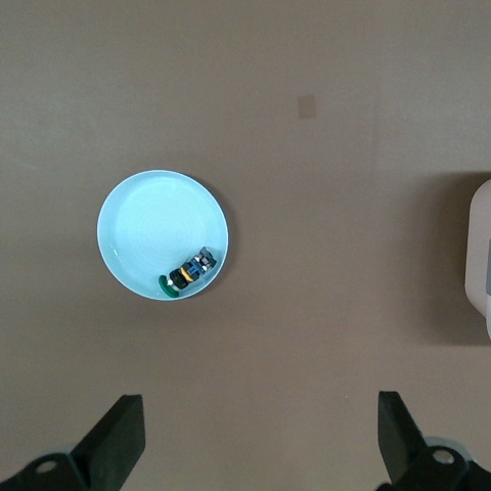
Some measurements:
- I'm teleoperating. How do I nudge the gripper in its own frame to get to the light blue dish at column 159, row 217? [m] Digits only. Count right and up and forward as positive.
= (-0.175, 0.073, 0.406)
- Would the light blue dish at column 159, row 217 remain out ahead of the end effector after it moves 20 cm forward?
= yes
